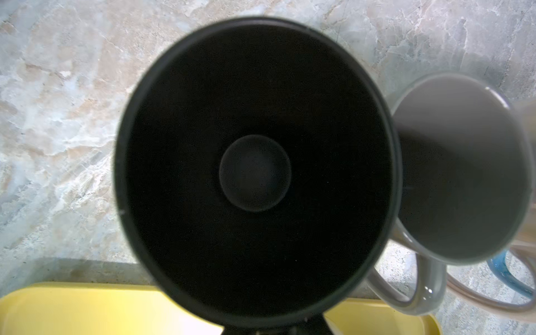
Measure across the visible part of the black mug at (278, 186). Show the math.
Real size ≈ 8.3 cm
Edge pixels: (133, 94), (380, 252)
Size in pixels = √((380 − 133)² + (252 − 94)²) = 293 px
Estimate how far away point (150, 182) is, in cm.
6.2
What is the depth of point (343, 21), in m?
0.207
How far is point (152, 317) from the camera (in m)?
0.157
